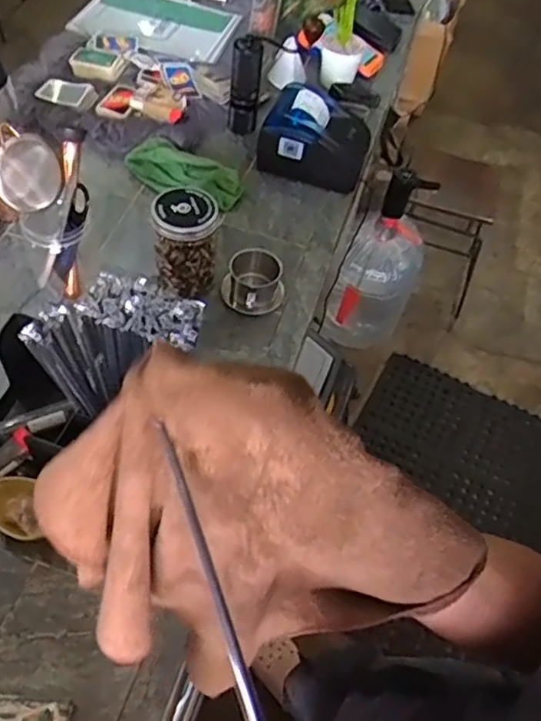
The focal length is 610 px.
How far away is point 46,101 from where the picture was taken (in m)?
1.14

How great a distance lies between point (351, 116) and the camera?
3.734 ft

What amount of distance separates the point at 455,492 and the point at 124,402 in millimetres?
1793

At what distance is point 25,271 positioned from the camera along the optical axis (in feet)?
2.97

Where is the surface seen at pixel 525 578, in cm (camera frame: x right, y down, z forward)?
(18.7, 16.1, 45.0)

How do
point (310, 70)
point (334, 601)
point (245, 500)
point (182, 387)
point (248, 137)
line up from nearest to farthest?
point (182, 387)
point (245, 500)
point (334, 601)
point (248, 137)
point (310, 70)

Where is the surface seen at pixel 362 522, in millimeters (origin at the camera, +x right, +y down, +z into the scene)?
(53, 94, 350)

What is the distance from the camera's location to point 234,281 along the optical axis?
88.5 cm

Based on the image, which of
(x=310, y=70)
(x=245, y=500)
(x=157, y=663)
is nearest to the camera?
(x=245, y=500)

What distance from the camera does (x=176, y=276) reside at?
883mm

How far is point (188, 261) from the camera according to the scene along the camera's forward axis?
2.829 feet

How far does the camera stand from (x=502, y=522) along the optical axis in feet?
6.20

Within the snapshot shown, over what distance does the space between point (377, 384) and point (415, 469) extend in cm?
31.5

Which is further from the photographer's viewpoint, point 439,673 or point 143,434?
point 439,673

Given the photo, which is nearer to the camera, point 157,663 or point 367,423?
point 157,663

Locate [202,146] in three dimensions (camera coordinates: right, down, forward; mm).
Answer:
(-125, -385, 1132)

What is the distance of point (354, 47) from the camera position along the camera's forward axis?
50.10 inches

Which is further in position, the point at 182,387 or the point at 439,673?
the point at 439,673

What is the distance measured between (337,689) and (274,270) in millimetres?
569

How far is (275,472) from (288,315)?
625mm

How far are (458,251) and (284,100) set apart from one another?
5.076ft

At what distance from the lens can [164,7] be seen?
1.43 metres

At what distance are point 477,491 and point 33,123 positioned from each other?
1.60m
